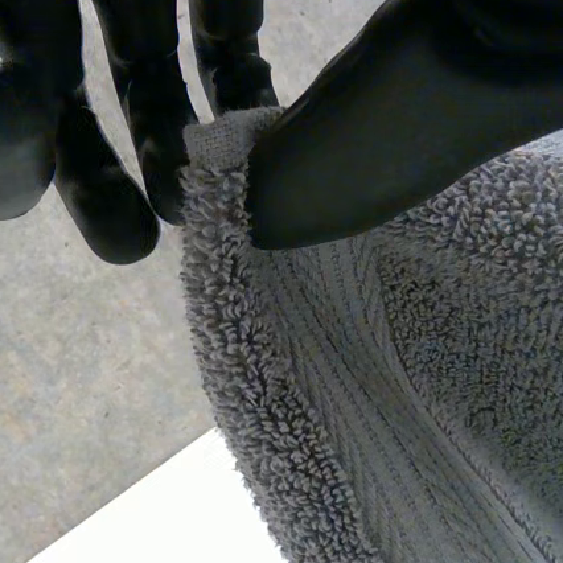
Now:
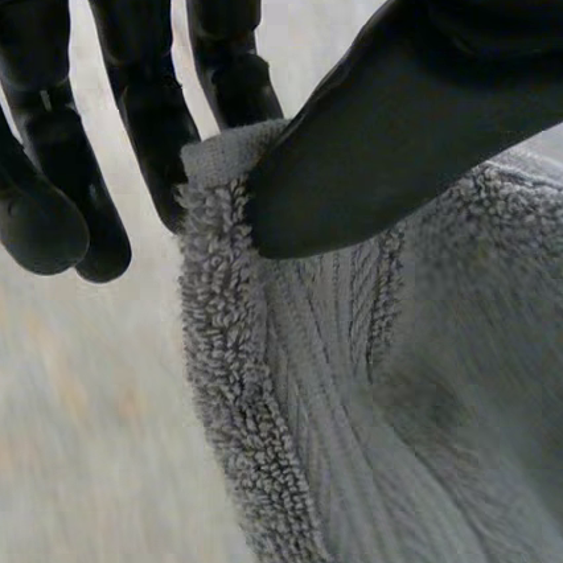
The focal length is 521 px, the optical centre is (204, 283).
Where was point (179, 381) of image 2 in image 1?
[15, 228]
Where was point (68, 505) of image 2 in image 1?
out of view
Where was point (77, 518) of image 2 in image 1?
out of view
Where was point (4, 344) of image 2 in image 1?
out of view
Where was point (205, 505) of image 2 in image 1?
[52, 325]
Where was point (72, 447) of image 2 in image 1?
out of view
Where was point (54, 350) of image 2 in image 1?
out of view
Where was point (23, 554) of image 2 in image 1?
out of view
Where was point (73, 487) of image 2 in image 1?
out of view
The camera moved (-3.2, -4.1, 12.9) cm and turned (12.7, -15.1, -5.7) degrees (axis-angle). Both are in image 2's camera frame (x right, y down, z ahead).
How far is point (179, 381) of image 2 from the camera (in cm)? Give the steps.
Match in image 1: (15, 228)
Lens distortion: small
Corrected for the turn = (15, 228) rotated by (-12.7, 15.1, 5.7) degrees = (161, 333)
Disparity in y = 333 - 381 = -48 px
Pixels from centre = 333 - 283 = 50 px
Depth = (focal length * move down - pixels from centre * move ahead) / disparity = (521 * (-4.1) - 50 * 12.9) / (-48) = (-2136.1 - 645) / (-48) = -2781.1 / (-48) = 57.9 cm
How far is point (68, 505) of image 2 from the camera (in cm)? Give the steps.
Match in image 1: out of view, so can't triangulate
Depth by eye ~ 54.8 cm
